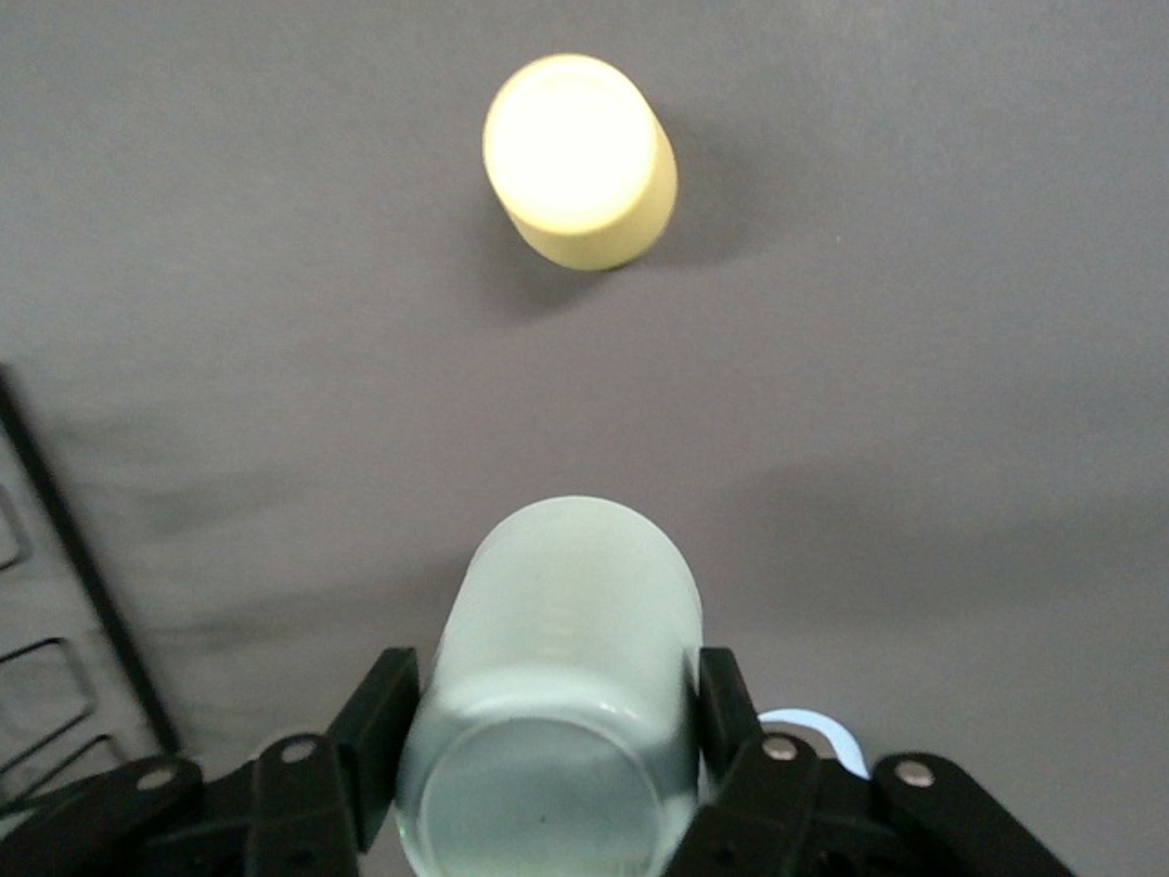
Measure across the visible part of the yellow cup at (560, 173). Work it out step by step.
Real span ≈ 5.8 cm
Edges: (503, 208), (654, 117)
Span in pixels = sqrt((654 - 503)^2 + (208 - 117)^2) = 176 px
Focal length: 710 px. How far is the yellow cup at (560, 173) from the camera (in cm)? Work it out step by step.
Distance from the camera = focal length * real span / span in pixels = 710 * 5.8 / 176 = 23.4 cm
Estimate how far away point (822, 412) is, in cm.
32.7
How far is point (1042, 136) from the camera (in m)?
0.297
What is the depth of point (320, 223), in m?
0.322
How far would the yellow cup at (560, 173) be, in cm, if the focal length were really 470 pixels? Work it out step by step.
Distance from the camera = focal length * real span / span in pixels = 470 * 5.8 / 176 = 15.5 cm
